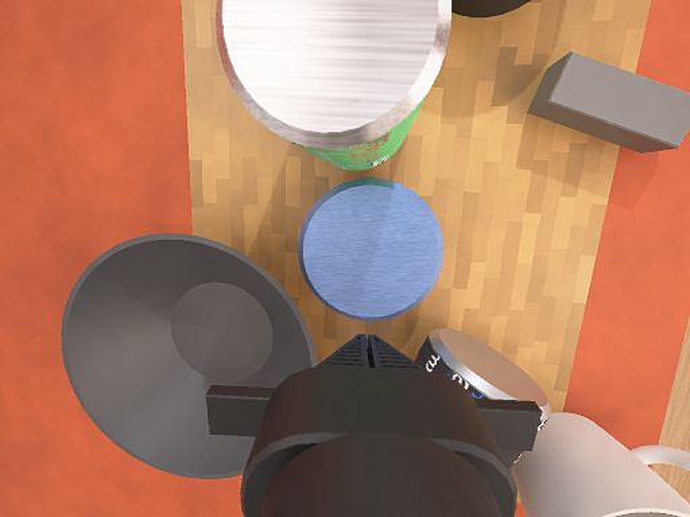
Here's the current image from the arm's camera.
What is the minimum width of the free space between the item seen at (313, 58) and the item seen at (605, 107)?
68 mm

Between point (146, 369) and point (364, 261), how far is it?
179 mm

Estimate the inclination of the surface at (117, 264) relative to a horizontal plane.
56 degrees

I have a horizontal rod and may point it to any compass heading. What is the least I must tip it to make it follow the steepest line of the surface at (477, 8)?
90 degrees

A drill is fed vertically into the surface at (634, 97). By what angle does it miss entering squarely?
0 degrees

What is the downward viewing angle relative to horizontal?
77 degrees

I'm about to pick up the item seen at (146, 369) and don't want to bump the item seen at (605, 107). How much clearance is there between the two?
171 mm

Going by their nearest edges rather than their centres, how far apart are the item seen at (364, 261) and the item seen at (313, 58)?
6 mm

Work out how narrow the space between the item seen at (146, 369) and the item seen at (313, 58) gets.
65 mm

